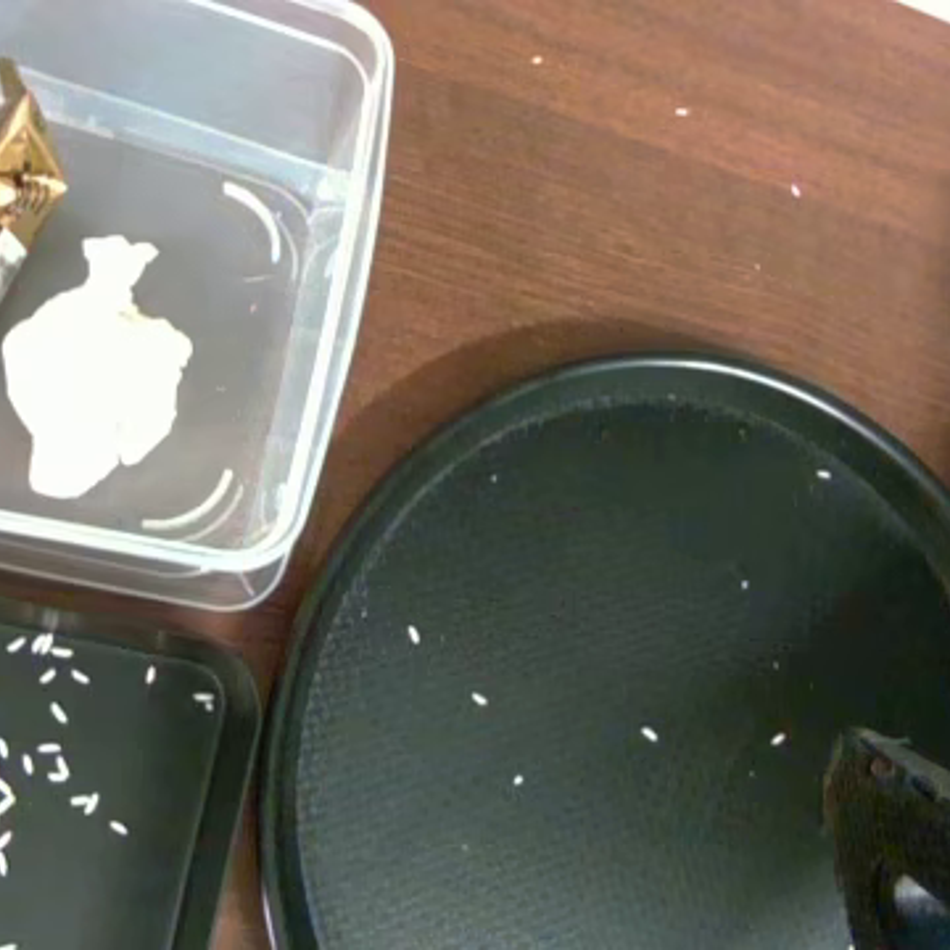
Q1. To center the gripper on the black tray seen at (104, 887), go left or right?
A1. left

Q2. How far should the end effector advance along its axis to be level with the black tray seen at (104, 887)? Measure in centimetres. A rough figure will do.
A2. approximately 13cm

